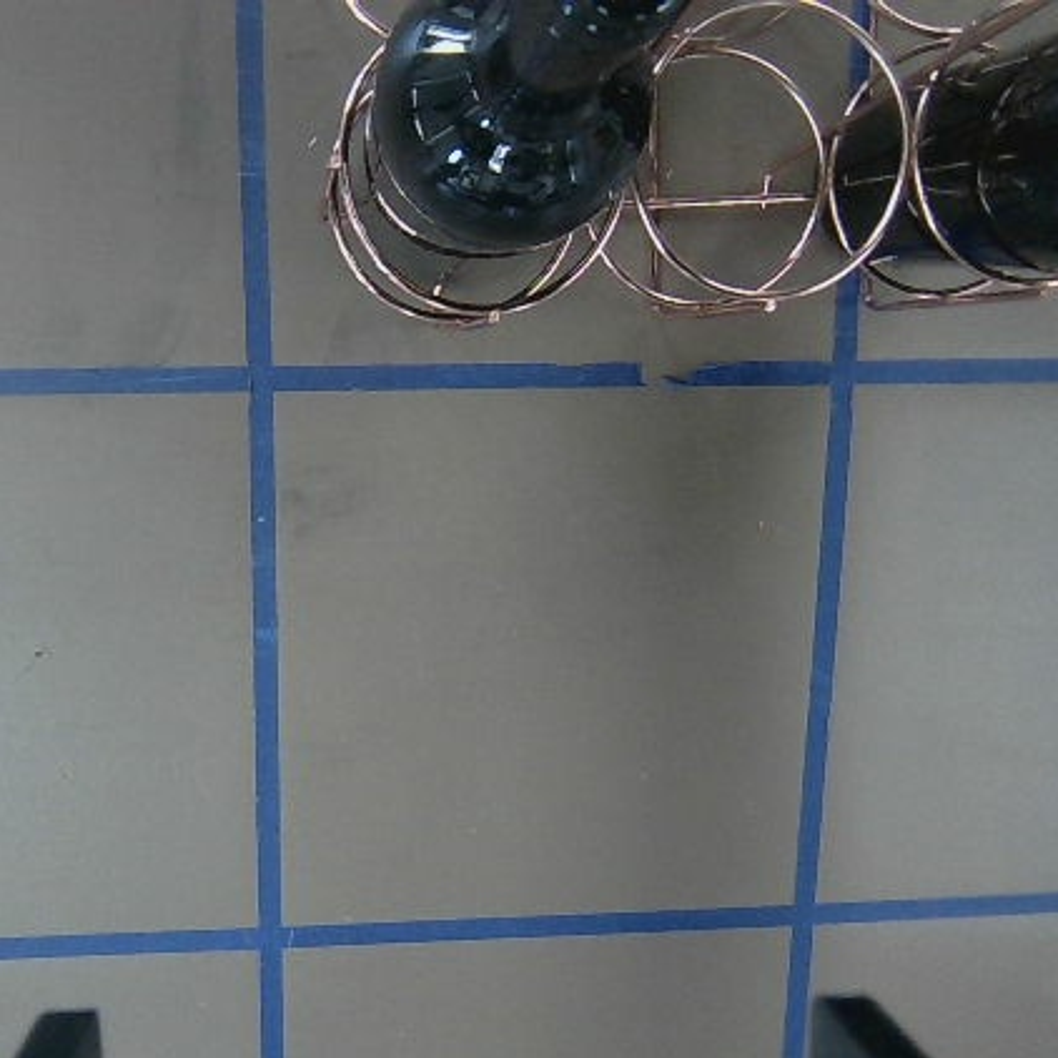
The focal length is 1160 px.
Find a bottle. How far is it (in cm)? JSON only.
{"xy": [510, 101], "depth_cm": 26.2}
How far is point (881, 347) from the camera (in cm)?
46.9
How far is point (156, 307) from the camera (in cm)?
44.8
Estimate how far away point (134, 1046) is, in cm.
50.8
